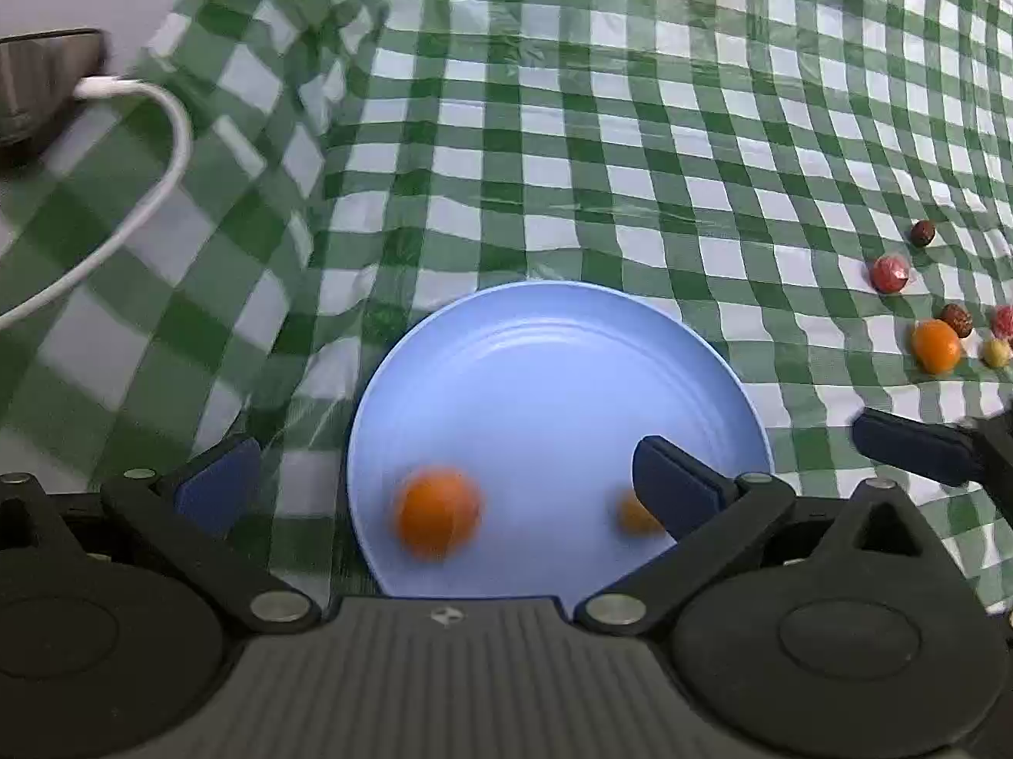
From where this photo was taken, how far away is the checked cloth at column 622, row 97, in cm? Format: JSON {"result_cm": 44.5}
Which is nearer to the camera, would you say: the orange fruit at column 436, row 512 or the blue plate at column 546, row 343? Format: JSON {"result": "orange fruit"}
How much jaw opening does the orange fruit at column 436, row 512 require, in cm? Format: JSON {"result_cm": 3.4}
